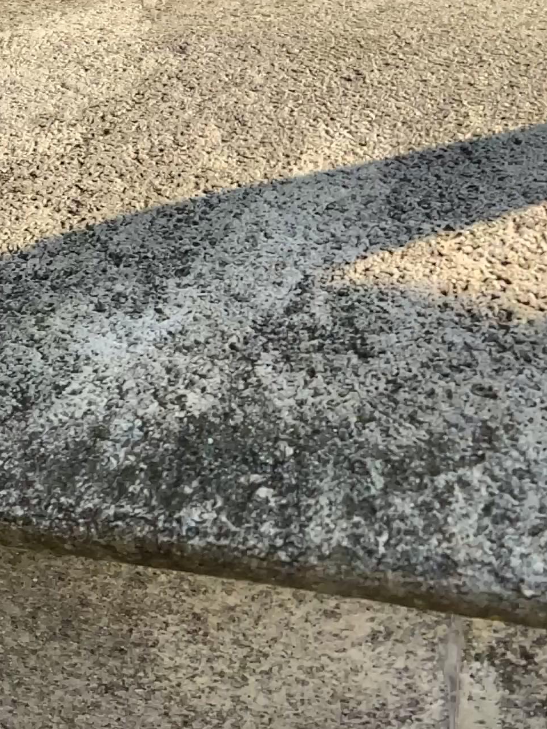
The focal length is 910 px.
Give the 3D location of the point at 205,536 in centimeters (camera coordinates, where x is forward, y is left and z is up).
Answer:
(44, 3, -8)

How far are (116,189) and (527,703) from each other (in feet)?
1.62

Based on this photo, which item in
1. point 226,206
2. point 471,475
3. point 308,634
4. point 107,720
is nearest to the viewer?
point 471,475

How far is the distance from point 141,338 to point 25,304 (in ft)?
0.32

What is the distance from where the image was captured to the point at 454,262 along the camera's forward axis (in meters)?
0.60

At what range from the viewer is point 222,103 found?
86cm

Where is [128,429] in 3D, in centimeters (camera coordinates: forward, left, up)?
(50, 8, -4)

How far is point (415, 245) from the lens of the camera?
620 mm

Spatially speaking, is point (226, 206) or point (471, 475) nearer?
point (471, 475)

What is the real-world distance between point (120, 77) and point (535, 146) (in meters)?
0.45

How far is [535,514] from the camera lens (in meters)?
0.42

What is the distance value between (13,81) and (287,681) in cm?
68

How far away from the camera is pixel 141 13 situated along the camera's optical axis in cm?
115

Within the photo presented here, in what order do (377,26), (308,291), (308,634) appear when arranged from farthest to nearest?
(377,26) → (308,634) → (308,291)

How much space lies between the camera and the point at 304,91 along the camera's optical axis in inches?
33.9

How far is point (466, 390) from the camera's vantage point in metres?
0.50

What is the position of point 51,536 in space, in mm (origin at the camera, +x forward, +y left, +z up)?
(466, 112, -87)

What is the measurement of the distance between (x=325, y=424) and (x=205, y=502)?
78 mm

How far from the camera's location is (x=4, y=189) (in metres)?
0.76

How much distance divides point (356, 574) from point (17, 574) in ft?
1.22

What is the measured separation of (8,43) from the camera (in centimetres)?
109

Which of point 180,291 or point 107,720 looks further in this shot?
point 107,720
